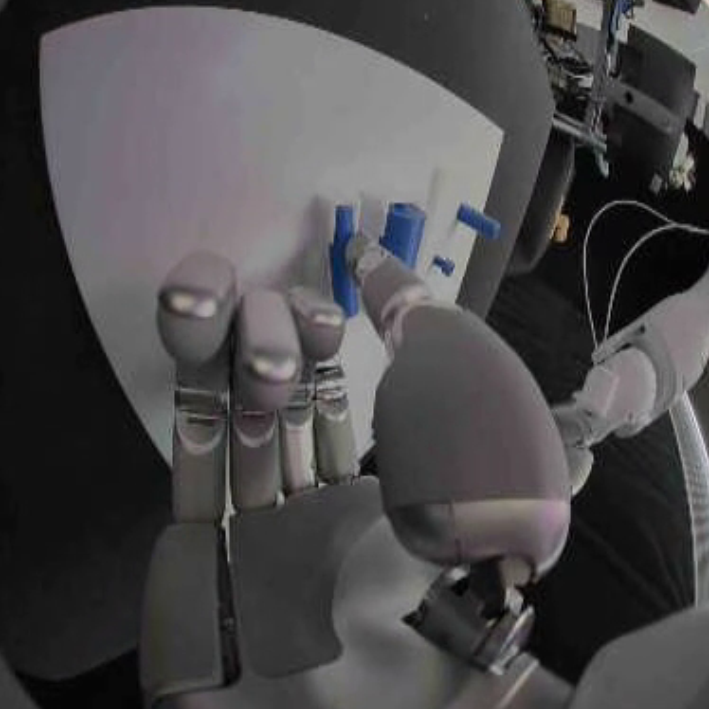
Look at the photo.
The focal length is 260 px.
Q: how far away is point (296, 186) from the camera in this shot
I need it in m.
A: 0.108 m
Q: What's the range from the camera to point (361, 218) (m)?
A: 0.137 m
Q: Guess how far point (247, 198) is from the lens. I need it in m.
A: 0.095 m
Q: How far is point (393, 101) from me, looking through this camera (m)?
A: 0.116 m
